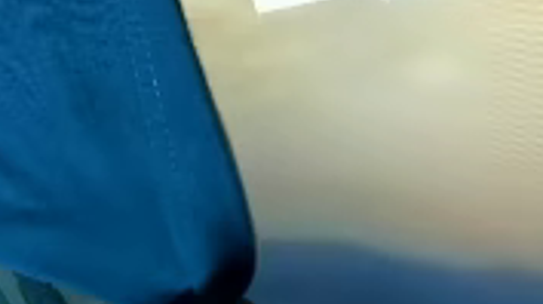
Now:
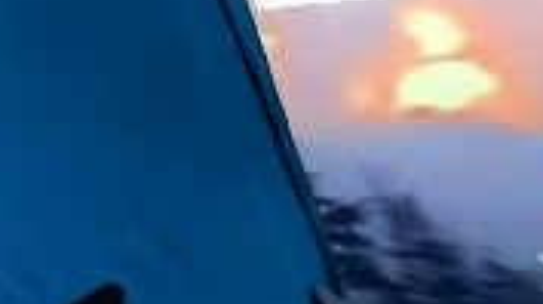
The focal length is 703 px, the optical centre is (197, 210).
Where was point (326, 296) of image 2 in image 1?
on the gripper
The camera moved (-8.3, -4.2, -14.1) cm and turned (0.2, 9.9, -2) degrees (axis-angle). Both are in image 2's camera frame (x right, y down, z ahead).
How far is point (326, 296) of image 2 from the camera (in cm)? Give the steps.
In image 1: it moves with the camera, so can't triangulate
Depth by eye: about 19.6 cm
